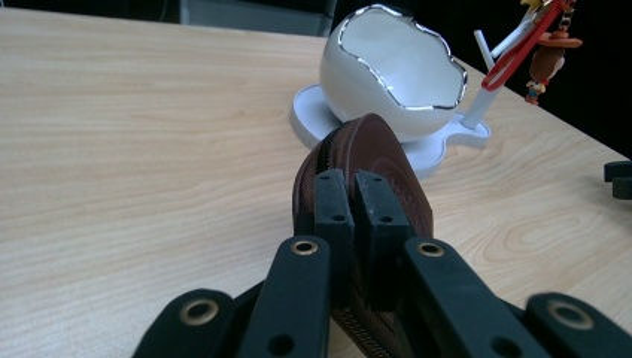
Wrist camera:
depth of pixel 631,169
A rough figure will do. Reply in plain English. It's about 36 cm away.
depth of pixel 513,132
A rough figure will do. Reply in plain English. It's about 47 cm away.
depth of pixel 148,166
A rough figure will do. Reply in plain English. It's about 23 cm away.
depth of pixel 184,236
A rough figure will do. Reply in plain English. It's about 20 cm away.
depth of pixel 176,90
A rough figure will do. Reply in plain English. It's about 32 cm away.
